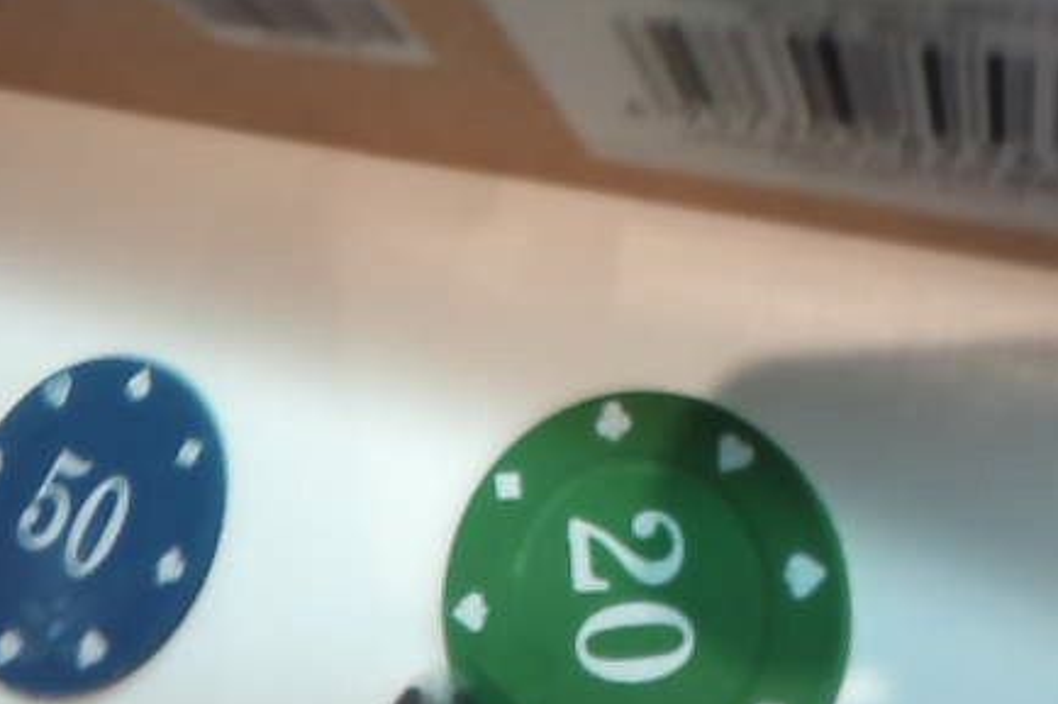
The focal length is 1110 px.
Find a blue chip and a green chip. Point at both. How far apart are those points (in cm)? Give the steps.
Blue chip: pixel (91, 507), depth ≈ 12.9 cm
Green chip: pixel (649, 600), depth ≈ 10.2 cm
Offset across the image ≈ 6.2 cm
Depth offset = 12.9 − 10.2 = 2.7 cm
Total distance = √(offset across the image² + depth offset²) = √(6.2² + 2.7²) = 6.8 cm
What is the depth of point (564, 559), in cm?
10.6
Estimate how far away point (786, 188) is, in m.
0.101
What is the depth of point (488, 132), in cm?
11.3
